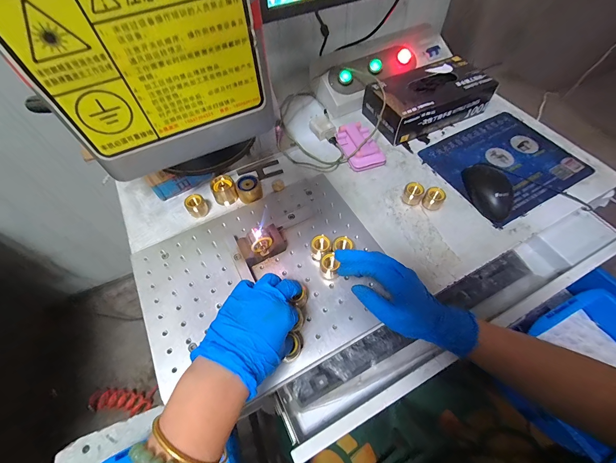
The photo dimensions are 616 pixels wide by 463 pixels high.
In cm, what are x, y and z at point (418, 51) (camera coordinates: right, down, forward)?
(24.5, -39.6, 62.6)

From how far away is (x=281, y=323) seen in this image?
27.6 cm

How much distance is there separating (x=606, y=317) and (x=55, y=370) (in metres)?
1.436

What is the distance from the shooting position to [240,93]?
0.482 ft

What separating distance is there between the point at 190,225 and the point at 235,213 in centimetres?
7.6

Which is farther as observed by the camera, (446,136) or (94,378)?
(94,378)

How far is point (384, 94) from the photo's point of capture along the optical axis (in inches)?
20.67

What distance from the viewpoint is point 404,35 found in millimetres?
625

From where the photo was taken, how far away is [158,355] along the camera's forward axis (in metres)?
0.356

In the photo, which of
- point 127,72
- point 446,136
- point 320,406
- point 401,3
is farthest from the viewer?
point 401,3

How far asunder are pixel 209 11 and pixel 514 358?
41.4 centimetres

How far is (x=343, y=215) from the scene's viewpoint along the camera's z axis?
46.8 centimetres

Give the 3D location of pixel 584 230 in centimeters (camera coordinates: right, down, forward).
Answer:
(48.7, -0.2, 49.9)

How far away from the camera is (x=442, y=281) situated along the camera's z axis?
40.8 cm

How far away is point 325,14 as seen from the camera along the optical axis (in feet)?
2.398

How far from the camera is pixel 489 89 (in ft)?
1.786

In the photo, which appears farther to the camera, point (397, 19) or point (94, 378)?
point (94, 378)

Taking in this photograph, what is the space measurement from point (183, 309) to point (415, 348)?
1.080 ft

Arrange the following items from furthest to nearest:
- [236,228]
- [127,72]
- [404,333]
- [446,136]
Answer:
[446,136]
[236,228]
[404,333]
[127,72]

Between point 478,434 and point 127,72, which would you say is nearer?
point 127,72

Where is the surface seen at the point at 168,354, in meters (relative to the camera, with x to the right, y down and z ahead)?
(-0.175, 0.155, 0.357)

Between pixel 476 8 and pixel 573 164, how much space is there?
58.0 cm

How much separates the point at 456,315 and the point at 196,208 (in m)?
0.408
